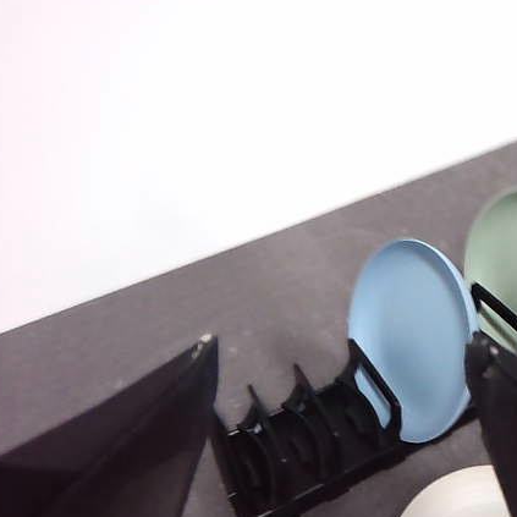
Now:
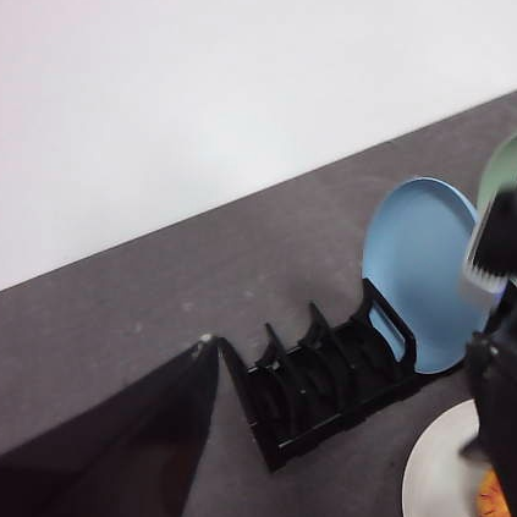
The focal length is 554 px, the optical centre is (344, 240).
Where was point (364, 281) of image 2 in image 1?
[350, 341]
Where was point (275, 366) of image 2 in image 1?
[257, 429]
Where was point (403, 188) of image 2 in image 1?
[390, 248]
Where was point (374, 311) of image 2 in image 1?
[359, 372]
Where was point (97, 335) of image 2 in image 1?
[76, 391]
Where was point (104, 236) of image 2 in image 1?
[90, 286]
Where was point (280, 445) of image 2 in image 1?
[259, 516]
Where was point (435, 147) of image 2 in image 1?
[425, 201]
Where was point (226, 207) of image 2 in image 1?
[215, 257]
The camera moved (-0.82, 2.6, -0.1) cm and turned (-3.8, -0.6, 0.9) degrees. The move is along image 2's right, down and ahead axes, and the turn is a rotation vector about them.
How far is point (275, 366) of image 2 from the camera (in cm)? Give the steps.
Same point in image 1: (257, 429)
Lens distortion: small
Corrected for the turn = (257, 429) rotated by (3.8, 0.6, -0.9) degrees = (267, 390)
Disparity in y = 390 - 366 = 24 px
Pixels from centre = 390 - 240 = 150 px
Depth = (focal length * move down - pixels from centre * move ahead) / disparity = (554 * 2.6 - 150 * (-0.1)) / 24 = (1440.4 - (-15)) / 24 = 1455.4 / 24 = 60.6 cm
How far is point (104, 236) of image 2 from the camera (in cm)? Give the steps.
Same point in image 1: (90, 286)
Lens distortion: small
Corrected for the turn = (90, 286) rotated by (3.8, 0.6, -0.9) degrees = (98, 253)
Disparity in y = 253 - 236 = 17 px
Pixels from centre = 253 - 240 = 13 px
Depth = (focal length * move down - pixels from centre * move ahead) / disparity = (554 * 2.6 - 13 * (-0.1)) / 17 = (1440.4 - (-1.3)) / 17 = 1441.7 / 17 = 84.8 cm
